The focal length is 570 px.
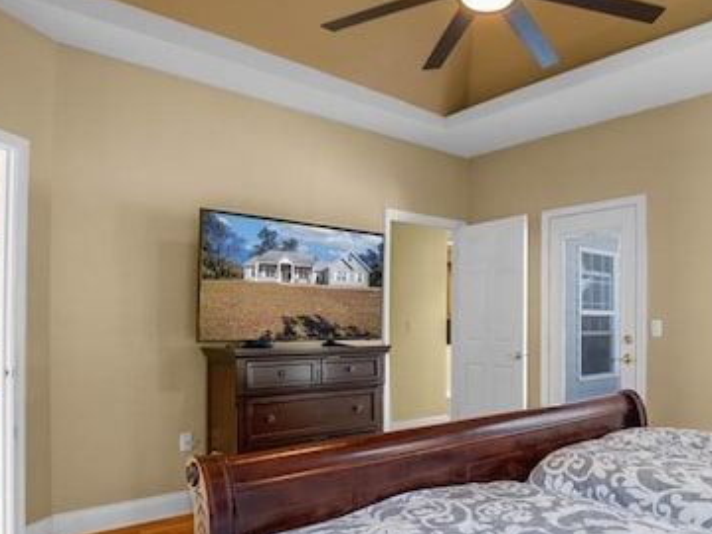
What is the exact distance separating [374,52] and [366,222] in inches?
49.6

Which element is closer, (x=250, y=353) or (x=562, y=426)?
(x=562, y=426)

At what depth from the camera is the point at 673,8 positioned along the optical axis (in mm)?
3287

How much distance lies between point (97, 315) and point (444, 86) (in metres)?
2.93

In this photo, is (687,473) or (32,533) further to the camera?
(32,533)

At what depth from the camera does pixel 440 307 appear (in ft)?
21.0

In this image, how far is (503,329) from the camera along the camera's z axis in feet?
15.1

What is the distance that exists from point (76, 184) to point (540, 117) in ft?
10.2

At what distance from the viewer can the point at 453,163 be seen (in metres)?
5.27

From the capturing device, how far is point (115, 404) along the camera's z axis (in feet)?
11.7

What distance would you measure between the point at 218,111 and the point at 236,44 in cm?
50

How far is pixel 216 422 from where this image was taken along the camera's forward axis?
3.67 m

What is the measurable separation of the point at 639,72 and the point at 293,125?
2.39m

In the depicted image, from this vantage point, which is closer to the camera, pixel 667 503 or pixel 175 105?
pixel 667 503

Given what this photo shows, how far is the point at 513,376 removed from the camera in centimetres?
446

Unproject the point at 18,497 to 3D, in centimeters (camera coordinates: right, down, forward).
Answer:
(-169, 119, 314)

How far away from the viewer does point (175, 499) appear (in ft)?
12.1

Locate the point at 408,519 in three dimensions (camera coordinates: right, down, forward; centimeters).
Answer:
(13, 61, 132)

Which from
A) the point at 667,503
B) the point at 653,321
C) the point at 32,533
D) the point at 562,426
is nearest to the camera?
the point at 667,503

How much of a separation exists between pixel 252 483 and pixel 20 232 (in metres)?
2.48

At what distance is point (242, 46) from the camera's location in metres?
3.72

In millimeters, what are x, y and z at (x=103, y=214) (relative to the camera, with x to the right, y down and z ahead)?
(-1424, -284, 3625)

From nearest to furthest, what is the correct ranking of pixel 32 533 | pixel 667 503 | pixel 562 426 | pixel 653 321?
1. pixel 667 503
2. pixel 562 426
3. pixel 32 533
4. pixel 653 321
